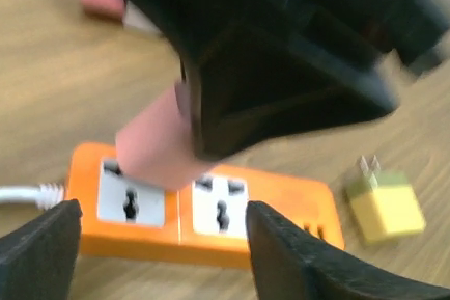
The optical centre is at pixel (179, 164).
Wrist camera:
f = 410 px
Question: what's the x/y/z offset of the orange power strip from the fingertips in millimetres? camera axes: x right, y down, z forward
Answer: (13, 14, 55)

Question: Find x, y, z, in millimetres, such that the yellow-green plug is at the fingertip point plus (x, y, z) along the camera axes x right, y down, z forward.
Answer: (144, 11, 122)

